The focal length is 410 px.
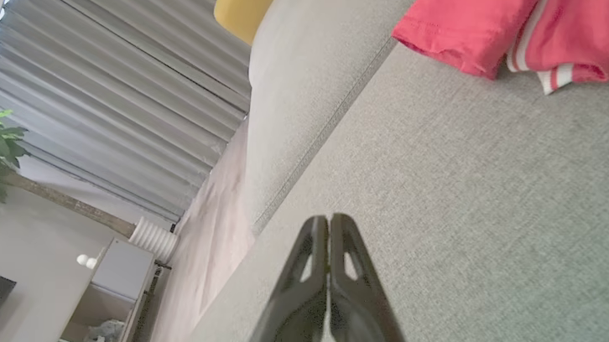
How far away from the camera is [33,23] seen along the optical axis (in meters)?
3.394

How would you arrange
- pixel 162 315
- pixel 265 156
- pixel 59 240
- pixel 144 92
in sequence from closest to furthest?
pixel 265 156
pixel 162 315
pixel 59 240
pixel 144 92

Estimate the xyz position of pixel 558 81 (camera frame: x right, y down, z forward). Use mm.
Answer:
(114, -40, 182)

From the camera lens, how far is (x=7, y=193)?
325.8cm

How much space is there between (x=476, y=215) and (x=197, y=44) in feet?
12.048

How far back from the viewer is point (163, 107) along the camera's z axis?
12.294ft

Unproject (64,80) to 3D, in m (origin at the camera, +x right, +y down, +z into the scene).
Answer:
(-2.016, -0.754, 3.589)

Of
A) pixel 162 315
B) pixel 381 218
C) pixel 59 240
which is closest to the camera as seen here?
pixel 381 218

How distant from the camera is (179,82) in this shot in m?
3.669

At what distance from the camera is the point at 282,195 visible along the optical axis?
0.656m

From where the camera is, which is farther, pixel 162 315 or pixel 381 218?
pixel 162 315

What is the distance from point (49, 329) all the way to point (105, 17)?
237.3 cm

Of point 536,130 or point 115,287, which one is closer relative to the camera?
point 536,130

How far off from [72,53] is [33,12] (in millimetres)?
388

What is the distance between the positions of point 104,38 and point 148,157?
106.1cm

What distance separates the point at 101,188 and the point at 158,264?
3.936 ft

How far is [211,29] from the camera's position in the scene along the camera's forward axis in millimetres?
3522

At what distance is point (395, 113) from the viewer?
1.024ft

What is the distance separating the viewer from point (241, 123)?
381.2cm

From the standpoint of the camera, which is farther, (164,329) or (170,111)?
(170,111)

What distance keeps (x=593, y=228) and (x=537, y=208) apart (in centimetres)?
2.5

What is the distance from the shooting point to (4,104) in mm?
3612

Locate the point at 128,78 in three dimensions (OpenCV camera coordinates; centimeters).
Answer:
(-149.0, -78.4, 362.7)
